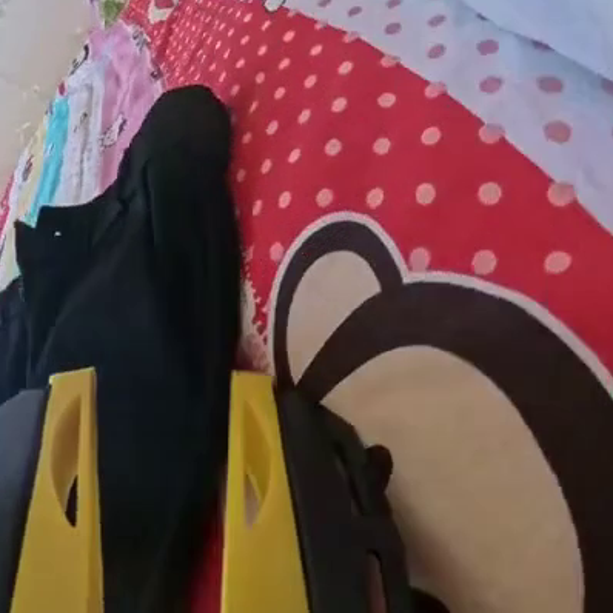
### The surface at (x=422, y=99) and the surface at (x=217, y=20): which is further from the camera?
The surface at (x=217, y=20).

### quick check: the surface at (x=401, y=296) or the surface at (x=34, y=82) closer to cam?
The surface at (x=401, y=296).

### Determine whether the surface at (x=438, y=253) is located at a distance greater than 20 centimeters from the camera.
No.

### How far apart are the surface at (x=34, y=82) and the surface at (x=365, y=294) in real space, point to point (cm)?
Roughly 124.2 centimeters.

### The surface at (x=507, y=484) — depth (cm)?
Roughly 9.1 centimeters.

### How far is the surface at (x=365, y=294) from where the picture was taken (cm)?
Roughly 13.7 centimeters.

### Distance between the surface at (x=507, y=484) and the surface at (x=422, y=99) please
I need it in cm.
Roughly 12.3 centimeters.

